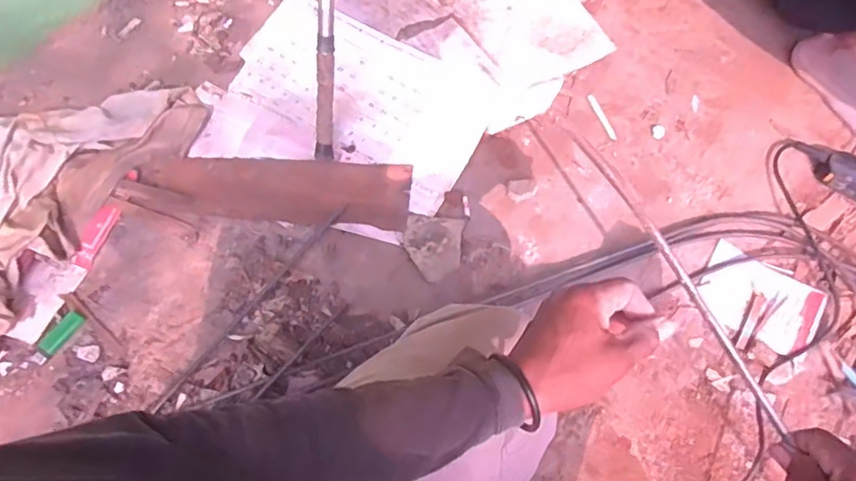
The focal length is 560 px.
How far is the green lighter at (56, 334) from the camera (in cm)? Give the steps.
Edge pixels: (80, 312), (38, 354)
Actual size ~ 8.0 cm
Apparent size = sqrt((80 - 38)**2 + (354 - 312)**2) = 59 px
Depth = focal length * actual size / apparent size = 560 * 8.0 / 59 = 75.9 cm
